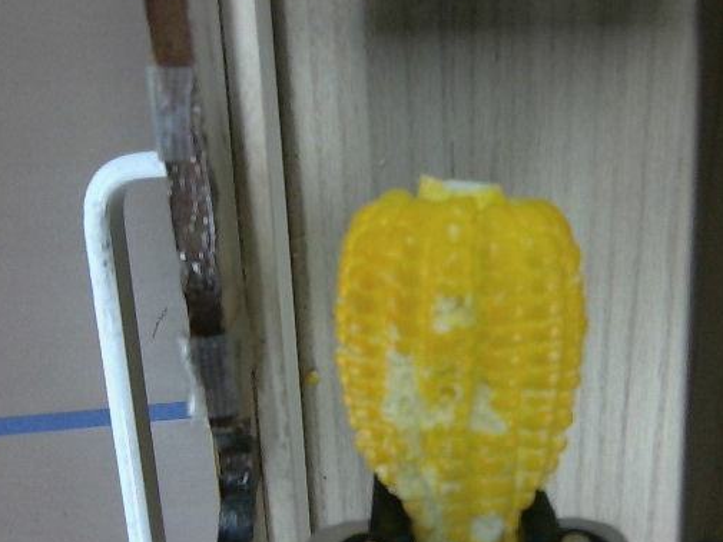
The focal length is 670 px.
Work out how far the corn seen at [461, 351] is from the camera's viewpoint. 11.3 cm
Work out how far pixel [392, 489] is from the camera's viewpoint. 12.4 cm
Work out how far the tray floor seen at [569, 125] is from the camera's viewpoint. 19.6 cm
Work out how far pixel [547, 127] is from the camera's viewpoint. 19.6 cm
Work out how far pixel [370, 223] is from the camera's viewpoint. 11.9 cm
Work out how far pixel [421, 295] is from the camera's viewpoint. 11.2 cm
